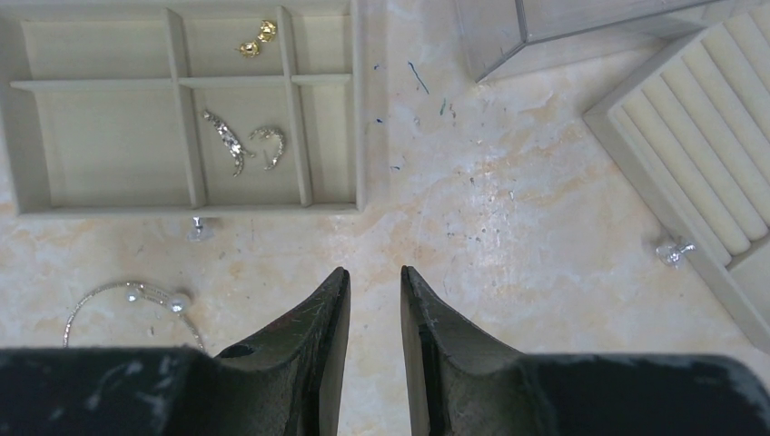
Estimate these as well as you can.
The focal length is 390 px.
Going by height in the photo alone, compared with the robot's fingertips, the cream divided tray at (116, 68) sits higher.
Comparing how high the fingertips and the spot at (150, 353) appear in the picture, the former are higher.
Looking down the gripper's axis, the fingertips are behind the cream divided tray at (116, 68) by 17.0 cm.
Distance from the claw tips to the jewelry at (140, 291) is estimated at 23.3 cm.
